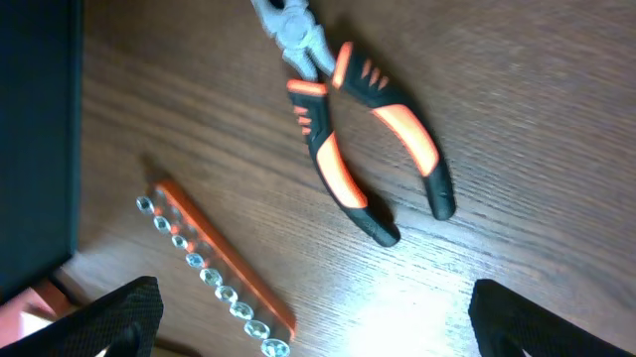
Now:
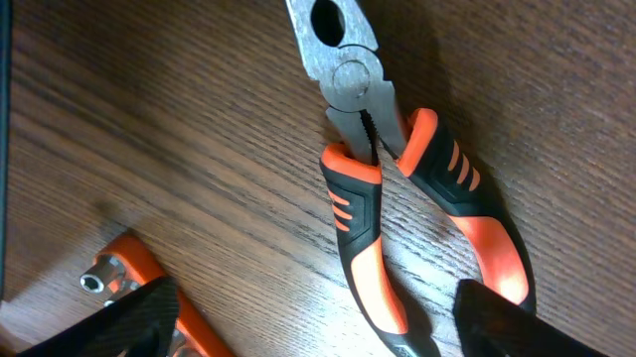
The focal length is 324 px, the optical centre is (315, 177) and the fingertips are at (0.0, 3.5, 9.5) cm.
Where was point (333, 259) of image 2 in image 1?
[311, 170]
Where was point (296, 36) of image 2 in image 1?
[259, 6]
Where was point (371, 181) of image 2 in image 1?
[319, 92]
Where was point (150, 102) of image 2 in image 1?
[172, 72]
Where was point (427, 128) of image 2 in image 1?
[346, 51]
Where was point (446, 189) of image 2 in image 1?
[367, 90]
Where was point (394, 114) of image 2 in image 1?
[326, 46]
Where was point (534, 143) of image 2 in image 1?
[427, 58]
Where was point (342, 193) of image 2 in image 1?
[302, 105]
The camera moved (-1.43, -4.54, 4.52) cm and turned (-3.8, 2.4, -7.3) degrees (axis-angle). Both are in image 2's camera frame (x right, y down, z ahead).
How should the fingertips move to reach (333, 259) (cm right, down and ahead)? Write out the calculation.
In image 1: (311, 170)
Lens distortion: small
Without the rotation = (311, 170) rotated by (3.8, -2.4, 7.3) degrees = (300, 147)
Shift in y = 147 − 259 = -112 px
Pixels from centre = 147 − 177 = -30 px
Depth = (focal length × move down − pixels from centre × move ahead) ÷ shift = (324 × (-4.54) − (-30) × 4.52) ÷ (-112) = (-1470.96 − (-135.6)) ÷ (-112) = -1335.36 ÷ (-112) = 11.9 cm
Right of the camera = (x − centre x) × depth ÷ focal length = (333 − 315) × 11.9 ÷ 324 = 0.7 cm
Down from the camera = (y − centre y) × depth ÷ focal length = (259 − 177) × 11.9 ÷ 324 = 3.0 cm
From the fingertips = (right, down, depth) − fingertips = (0.7, 3.0, 11.9) − (0.0, 3.5, 9.5) = (0.7, -0.5, 2.4) cm
If I closed now, would that point be between the fingertips? no
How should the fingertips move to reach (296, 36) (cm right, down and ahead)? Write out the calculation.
In image 1: (259, 6)
Lens distortion: small
Without the rotation = (259, 6) rotated by (3.8, -2.4, 7.3) degrees = (267, -31)
Shift in y = -31 − 36 = -67 px
Pixels from centre = -31 − 177 = -208 px
Depth = (focal length × move down − pixels from centre × move ahead) ÷ shift = (324 × (-4.54) − (-208) × 4.52) ÷ (-67) = (-1470.96 − (-940.16)) ÷ (-67) = -530.8 ÷ (-67) = 7.9 cm
Right of the camera = (x − centre x) × depth ÷ focal length = (296 − 315) × 7.9 ÷ 324 = -0.5 cm
Down from the camera = (y − centre y) × depth ÷ focal length = (36 − 177) × 7.9 ÷ 324 = -3.4 cm
From the fingertips = (right, down, depth) − fingertips = (-0.5, -3.4, 7.9) − (0.0, 3.5, 9.5) = (-0.5, -6.9, -1.6) cm
If I closed now, would that point be between the fingertips? no
